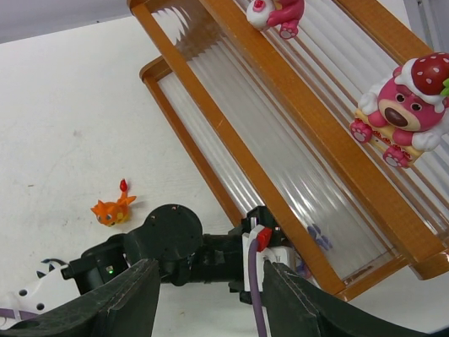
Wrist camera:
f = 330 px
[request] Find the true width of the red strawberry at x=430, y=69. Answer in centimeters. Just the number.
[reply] 1.7
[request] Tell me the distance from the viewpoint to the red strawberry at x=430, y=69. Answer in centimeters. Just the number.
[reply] 15.9
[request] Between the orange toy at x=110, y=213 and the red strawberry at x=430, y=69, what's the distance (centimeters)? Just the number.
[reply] 44.3
